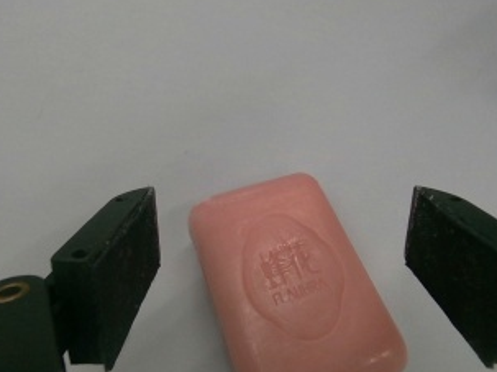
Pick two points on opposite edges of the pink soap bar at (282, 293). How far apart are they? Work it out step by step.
True span ≈ 5.0 cm
Edges: (218, 314), (364, 268)
Span in pixels = √((364 - 218)² + (314 - 268)²) = 153 px
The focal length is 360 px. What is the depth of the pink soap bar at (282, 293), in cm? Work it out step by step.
Distance = focal length · true span / span in pixels = 360 · 5.0 / 153 = 11.8 cm
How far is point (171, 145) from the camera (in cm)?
17.8
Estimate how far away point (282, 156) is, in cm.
17.6
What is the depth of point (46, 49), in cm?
21.0
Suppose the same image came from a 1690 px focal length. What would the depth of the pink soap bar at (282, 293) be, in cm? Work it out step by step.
Distance = focal length · true span / span in pixels = 1690 · 5.0 / 153 = 55.2 cm
